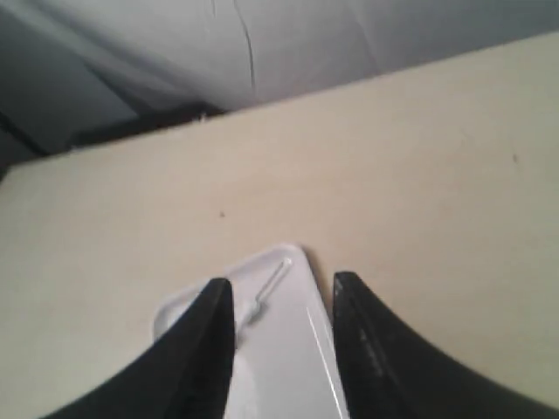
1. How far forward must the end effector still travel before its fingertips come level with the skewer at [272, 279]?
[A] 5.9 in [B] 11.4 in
B
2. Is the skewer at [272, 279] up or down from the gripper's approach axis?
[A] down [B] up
A
